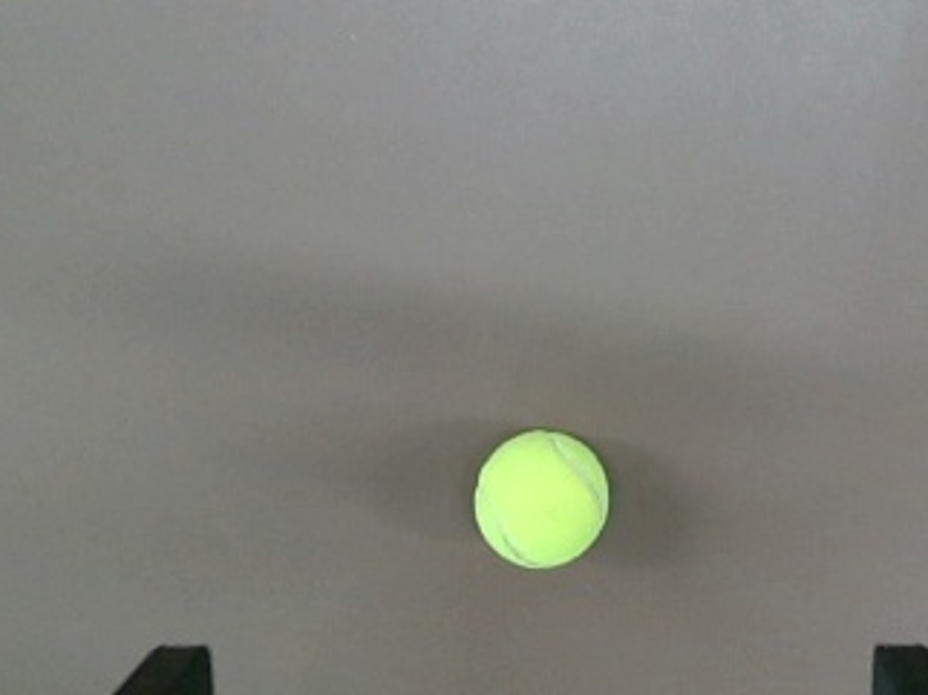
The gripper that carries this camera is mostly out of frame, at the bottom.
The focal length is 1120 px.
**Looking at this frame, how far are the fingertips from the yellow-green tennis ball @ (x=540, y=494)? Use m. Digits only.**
0.364

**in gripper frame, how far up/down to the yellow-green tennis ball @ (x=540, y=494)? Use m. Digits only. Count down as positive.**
0.085

